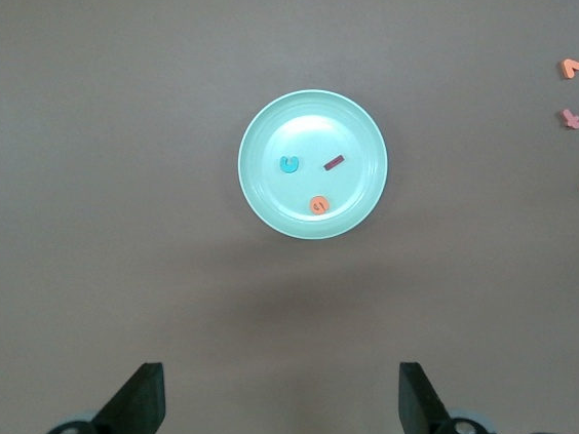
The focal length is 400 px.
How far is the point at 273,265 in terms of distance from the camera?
578 mm

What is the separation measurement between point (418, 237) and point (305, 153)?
0.202 m

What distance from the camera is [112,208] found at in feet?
1.868

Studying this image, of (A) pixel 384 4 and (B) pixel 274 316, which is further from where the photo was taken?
(B) pixel 274 316

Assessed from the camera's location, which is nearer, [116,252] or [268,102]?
[268,102]

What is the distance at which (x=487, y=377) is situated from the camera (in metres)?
0.601

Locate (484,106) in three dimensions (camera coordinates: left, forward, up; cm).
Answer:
(-26.6, 53.0, 15.1)

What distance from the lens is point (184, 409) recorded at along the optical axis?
62.4cm

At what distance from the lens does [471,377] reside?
60.2 centimetres

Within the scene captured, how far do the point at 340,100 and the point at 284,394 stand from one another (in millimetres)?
446

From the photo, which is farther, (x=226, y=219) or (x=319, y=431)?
(x=319, y=431)

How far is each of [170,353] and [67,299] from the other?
0.561 feet

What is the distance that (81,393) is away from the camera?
0.624m

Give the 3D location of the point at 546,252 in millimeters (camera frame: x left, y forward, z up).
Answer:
(-379, 564, -53)

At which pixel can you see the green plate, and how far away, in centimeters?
[284, 125], 53.7 centimeters

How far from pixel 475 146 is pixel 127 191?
489 mm

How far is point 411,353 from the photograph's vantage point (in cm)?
59.7

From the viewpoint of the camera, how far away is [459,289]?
57.7cm
